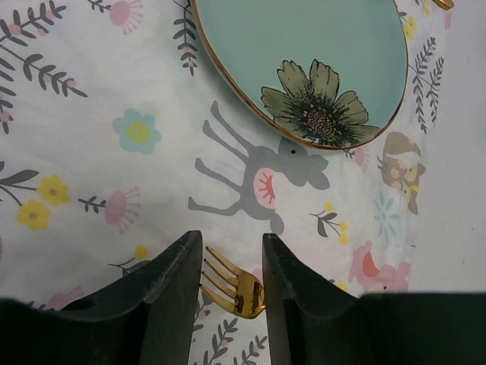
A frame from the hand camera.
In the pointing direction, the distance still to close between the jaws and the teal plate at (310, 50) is 17.5 centimeters.
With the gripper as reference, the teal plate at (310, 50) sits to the right.
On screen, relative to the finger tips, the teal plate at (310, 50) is higher.
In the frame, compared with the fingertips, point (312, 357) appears lower.
